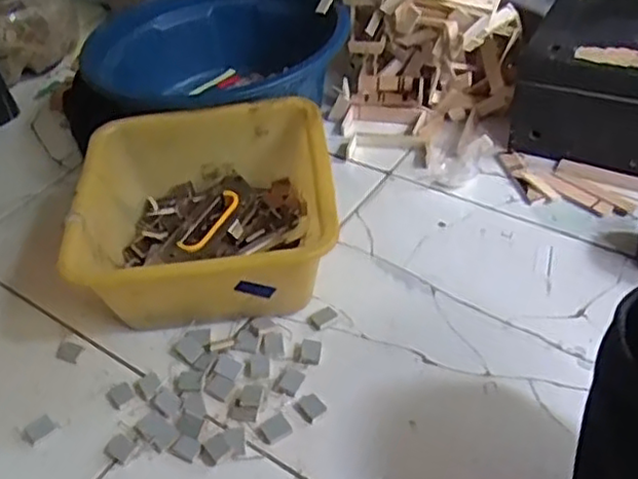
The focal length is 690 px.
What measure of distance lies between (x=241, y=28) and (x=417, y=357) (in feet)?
2.004

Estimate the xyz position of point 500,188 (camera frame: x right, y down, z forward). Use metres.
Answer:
(0.218, -0.061, 0.846)

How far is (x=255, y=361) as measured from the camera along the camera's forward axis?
68.4 cm

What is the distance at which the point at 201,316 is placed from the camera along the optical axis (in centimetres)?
69.5

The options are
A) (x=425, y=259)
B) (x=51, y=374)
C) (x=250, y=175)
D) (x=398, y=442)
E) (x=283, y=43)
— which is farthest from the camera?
(x=283, y=43)

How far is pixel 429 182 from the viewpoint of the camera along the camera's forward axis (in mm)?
864

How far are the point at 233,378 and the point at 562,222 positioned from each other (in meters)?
0.411

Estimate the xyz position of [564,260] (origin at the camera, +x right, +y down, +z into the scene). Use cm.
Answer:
(25.9, 2.2, 75.0)

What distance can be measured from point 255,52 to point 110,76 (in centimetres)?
27.1

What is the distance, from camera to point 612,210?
2.633 ft

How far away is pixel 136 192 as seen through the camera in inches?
32.66

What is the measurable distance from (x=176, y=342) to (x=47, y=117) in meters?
0.541

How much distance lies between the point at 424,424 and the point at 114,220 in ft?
1.333

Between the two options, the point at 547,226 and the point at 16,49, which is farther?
the point at 16,49

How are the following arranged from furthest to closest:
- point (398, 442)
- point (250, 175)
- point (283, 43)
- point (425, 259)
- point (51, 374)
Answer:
point (283, 43)
point (250, 175)
point (425, 259)
point (51, 374)
point (398, 442)

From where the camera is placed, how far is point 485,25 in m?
0.848

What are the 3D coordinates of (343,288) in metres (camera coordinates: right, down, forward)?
(0.026, 0.052, 0.744)

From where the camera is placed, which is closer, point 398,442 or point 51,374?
point 398,442

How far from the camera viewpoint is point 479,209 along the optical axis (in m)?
0.822

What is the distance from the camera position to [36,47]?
43.53 inches

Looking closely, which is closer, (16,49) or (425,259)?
(425,259)

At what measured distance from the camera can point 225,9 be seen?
1036 millimetres

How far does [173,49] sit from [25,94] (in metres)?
0.283
